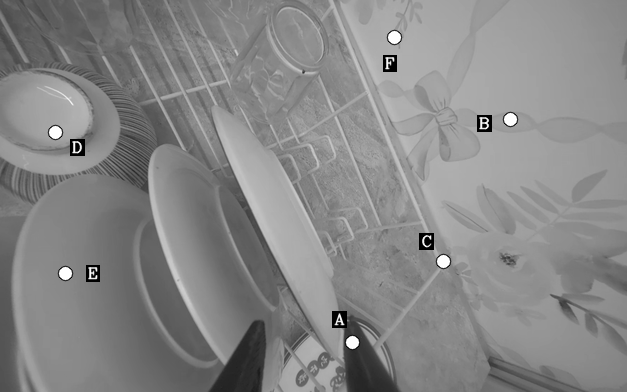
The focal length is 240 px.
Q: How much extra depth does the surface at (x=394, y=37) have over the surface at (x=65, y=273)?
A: 29.5 cm
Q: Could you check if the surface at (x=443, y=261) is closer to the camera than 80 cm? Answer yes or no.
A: yes
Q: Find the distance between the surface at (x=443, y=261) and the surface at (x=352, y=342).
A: 45.5 cm
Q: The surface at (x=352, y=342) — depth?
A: 7.9 cm
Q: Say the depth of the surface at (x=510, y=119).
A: 33.8 cm
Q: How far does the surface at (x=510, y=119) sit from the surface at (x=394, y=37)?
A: 20.5 cm
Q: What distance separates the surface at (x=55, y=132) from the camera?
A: 14.7 cm
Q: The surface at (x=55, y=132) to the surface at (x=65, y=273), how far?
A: 10.3 cm
